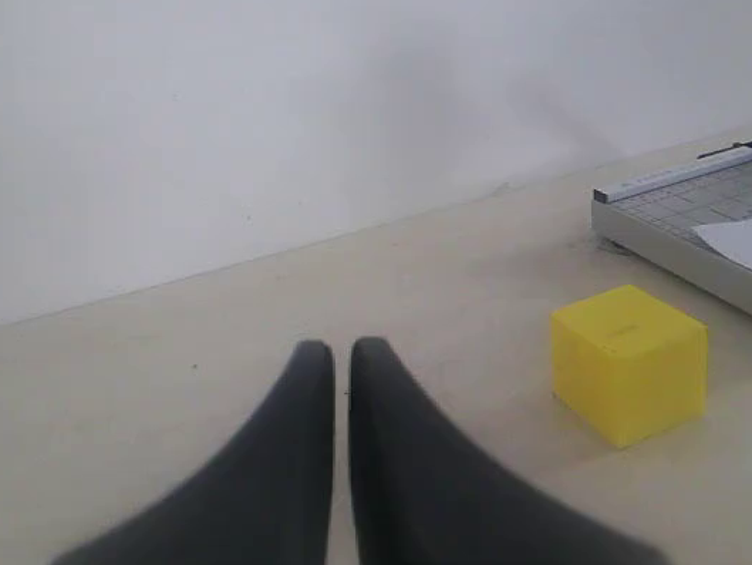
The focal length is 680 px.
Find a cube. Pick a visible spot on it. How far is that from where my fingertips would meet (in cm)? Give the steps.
Where the fingertips would meet: at (332, 391), depth ≈ 12.1 cm
Cube: at (629, 365), depth ≈ 37.3 cm
Ahead = object depth − fingertip depth = 37.3 − 12.1 = 25.2 cm
Right of the fingertips ≈ 16.0 cm
Down from the fingertips ≈ 4.4 cm
Straight-line distance = √(ahead² + right² + down²) = √(25.2² + 16.0² + 4.4²) = 30.2 cm
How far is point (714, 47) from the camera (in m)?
0.76
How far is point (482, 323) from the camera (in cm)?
52.2
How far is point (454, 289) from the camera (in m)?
0.57
